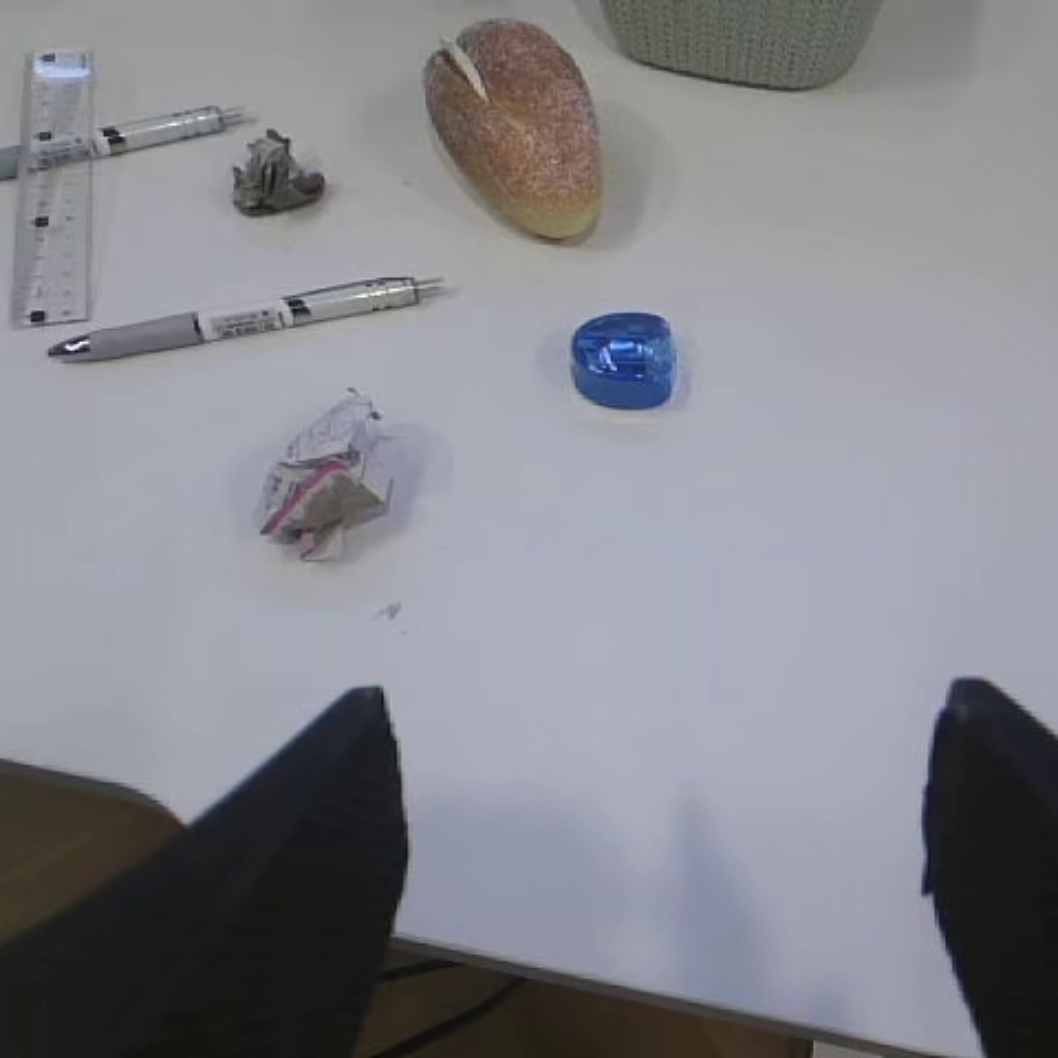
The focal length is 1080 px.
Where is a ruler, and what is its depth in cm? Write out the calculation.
Pixel: (51, 292)
Edges: (20, 187), (90, 189)
Size in the image = sqrt((90 - 20)**2 + (189 - 187)**2) = 70 px
Real size ~ 2.9 cm
Distance = focal length * real size / size in the image = 1080 * 2.9 / 70 = 44.7 cm
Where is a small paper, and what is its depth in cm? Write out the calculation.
Pixel: (329, 483)
Edges: (273, 538), (380, 436)
Size in the image = sqrt((380 - 273)**2 + (538 - 436)**2) = 148 px
Real size ~ 4.9 cm
Distance = focal length * real size / size in the image = 1080 * 4.9 / 148 = 35.8 cm
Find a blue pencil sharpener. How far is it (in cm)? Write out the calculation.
Pixel: (624, 351)
Edges: (571, 361), (675, 361)
Size in the image = 675 - 571 = 104 px
Real size ~ 3.9 cm
Distance = focal length * real size / size in the image = 1080 * 3.9 / 104 = 40.5 cm
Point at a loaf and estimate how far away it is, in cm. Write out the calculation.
Pixel: (505, 93)
Edges: (464, 171), (587, 90)
Size in the image = sqrt((587 - 464)**2 + (171 - 90)**2) = 147 px
Real size ~ 6.1 cm
Distance = focal length * real size / size in the image = 1080 * 6.1 / 147 = 44.8 cm
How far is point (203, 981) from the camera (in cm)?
7.1
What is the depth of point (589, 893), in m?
0.31
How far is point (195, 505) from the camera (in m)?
0.38
